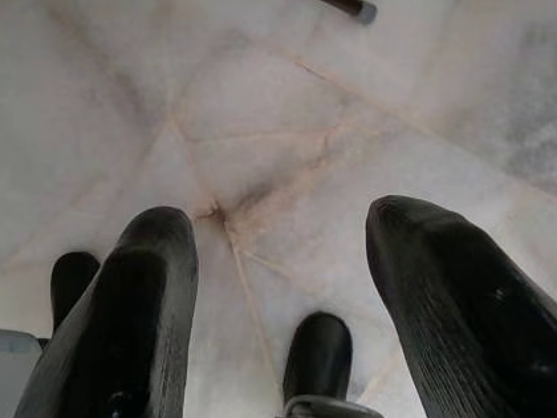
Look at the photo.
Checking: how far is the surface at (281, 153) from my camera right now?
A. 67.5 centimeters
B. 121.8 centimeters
A.
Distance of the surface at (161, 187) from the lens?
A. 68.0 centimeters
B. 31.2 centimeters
A.
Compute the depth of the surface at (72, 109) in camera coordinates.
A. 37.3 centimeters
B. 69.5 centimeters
B.
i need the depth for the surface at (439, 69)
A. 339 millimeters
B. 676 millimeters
B.
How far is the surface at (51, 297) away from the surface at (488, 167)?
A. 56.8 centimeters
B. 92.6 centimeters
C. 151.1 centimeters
A.
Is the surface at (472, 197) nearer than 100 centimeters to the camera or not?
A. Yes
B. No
A.
